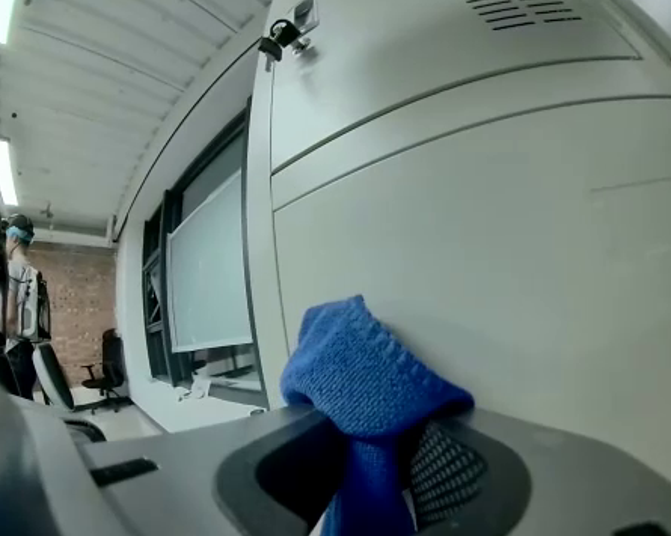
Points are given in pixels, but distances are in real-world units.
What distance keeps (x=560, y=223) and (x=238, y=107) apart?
233.8 centimetres

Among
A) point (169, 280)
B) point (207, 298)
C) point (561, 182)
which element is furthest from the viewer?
point (169, 280)

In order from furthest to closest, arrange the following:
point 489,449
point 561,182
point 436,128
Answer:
point 436,128
point 561,182
point 489,449

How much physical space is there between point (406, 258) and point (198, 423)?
1.816m

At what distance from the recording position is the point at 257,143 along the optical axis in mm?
186

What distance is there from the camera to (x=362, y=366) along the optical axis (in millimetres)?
78

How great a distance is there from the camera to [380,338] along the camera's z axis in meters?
0.077

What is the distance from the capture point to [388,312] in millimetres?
107

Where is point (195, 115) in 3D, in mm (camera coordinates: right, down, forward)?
(-1258, -1343, 1714)

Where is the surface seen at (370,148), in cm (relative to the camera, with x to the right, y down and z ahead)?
(1.8, -6.8, 12.2)

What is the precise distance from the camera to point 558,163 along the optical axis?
0.067 m

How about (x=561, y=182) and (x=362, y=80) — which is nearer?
(x=561, y=182)

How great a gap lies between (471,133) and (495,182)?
29mm

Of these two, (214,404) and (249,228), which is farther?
(214,404)

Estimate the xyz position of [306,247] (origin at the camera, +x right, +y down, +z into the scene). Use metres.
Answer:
(-0.018, -0.012, 0.140)

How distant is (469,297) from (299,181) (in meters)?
0.125

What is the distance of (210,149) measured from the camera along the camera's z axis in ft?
6.821

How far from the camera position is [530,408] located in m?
0.064

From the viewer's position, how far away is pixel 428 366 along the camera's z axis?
93mm

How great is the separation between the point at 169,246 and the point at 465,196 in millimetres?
3070

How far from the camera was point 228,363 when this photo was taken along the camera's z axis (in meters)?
1.858

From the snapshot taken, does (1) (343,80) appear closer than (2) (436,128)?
No

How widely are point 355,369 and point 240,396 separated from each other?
1704 mm
